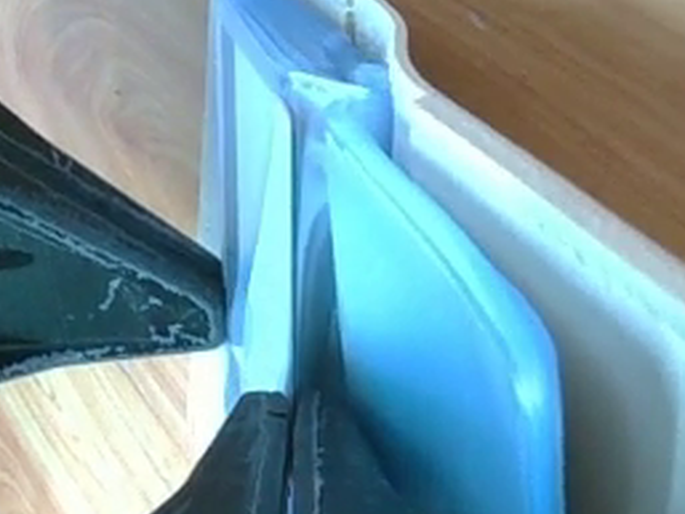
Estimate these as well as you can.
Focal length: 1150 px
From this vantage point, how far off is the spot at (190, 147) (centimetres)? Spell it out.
Twenty-two centimetres.

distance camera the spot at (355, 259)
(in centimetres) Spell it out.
Fourteen centimetres.

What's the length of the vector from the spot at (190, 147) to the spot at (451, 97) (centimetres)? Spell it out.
Eight centimetres.

